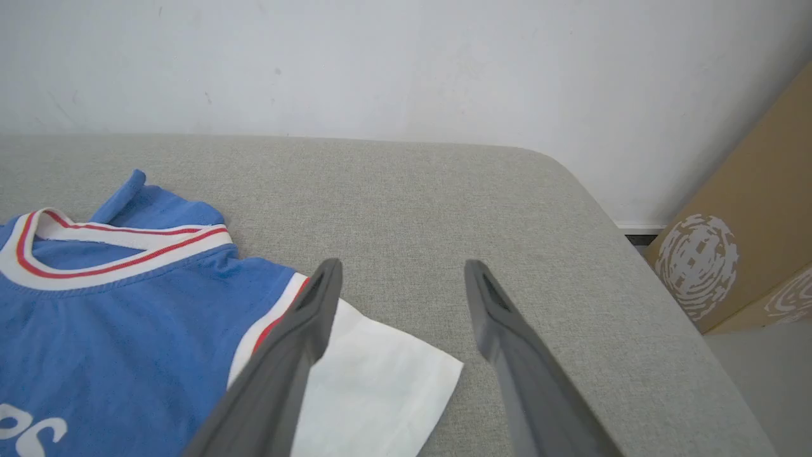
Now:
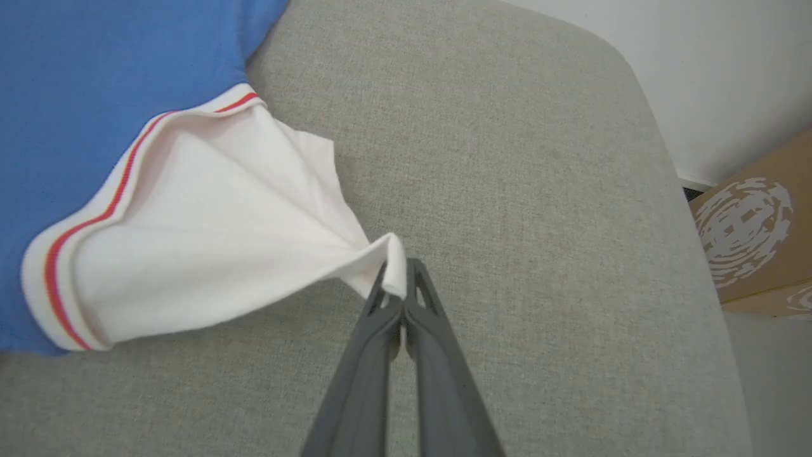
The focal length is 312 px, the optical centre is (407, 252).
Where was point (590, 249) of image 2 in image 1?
[591, 325]
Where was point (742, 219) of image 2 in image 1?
[698, 251]
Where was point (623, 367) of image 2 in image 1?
[650, 414]
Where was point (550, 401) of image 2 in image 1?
out of view
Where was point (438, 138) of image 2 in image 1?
[455, 267]
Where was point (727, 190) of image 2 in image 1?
[675, 230]
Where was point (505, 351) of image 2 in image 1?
hidden
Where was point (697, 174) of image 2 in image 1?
[646, 221]
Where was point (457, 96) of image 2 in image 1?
[457, 231]
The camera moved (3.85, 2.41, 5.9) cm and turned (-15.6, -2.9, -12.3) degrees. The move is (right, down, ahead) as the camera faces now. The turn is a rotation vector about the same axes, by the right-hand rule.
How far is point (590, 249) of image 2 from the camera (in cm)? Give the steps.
Match in image 1: (591, 325)
Lens distortion: small
Corrected for the turn = (591, 325) rotated by (15.6, 2.9, 12.3) degrees = (594, 279)
Shift in y = 279 - 249 = 30 px
Pixels from centre = 279 - 252 = 27 px
Depth = (focal length · move down - pixels from centre · move ahead) / shift = (312 · 2.41 - 27 · 5.9) / 30 = (751.92 - 159.3) / 30 = 592.62 / 30 = 19.8 cm
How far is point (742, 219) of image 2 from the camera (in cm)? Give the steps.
Match in image 1: (698, 251)
Lens distortion: too large to triangulate
Estimated depth ≈ 54.6 cm
